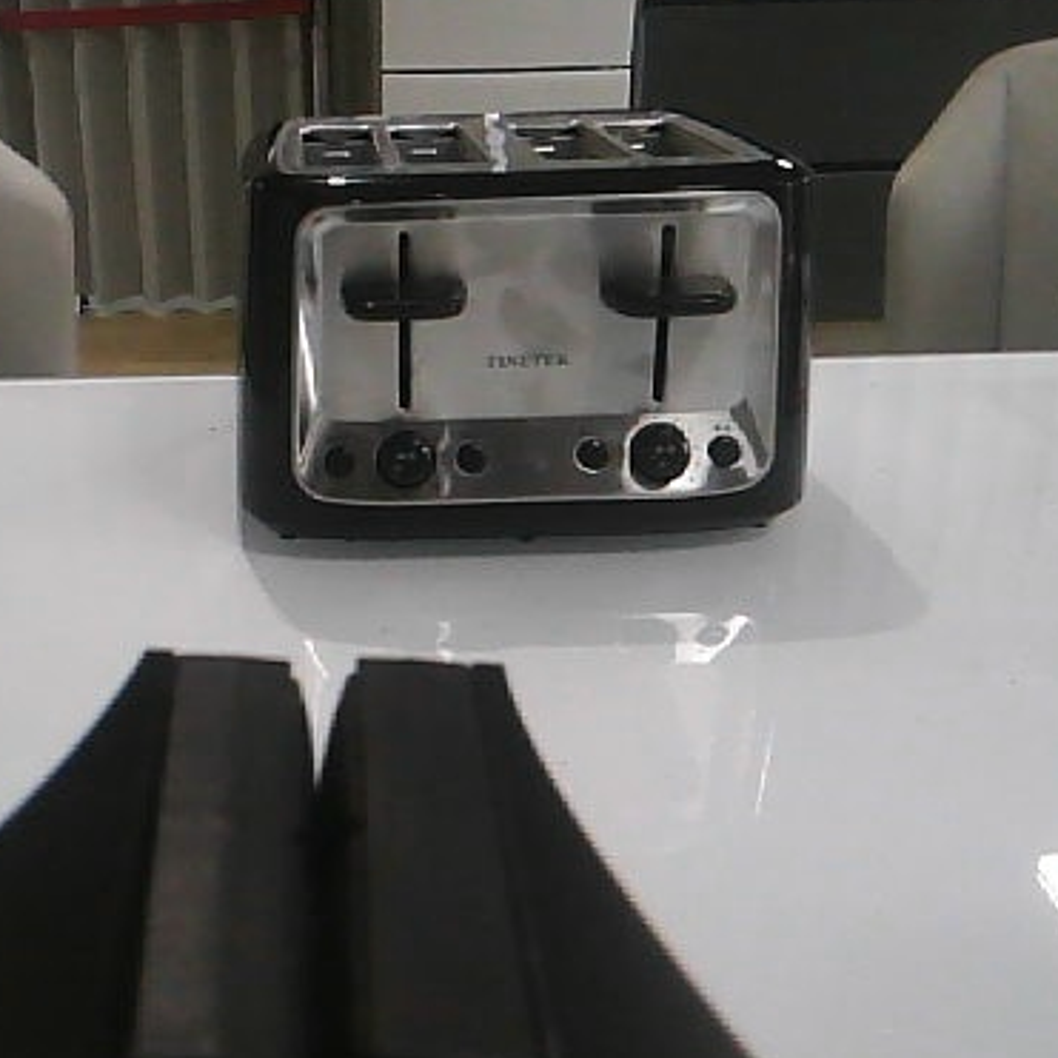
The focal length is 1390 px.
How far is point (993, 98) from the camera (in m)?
1.694
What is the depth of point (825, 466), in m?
0.752
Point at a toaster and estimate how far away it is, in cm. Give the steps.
Location: (523, 317)
Endpoints: (243, 329), (805, 320)
Span in the image = √((805 - 243)² + (329 - 320)²) = 562 px
Actual span ≈ 24.9 cm
Distance = focal length · actual span / span in the image = 1390 · 24.9 / 562 = 61.6 cm
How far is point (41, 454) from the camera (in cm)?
79.5
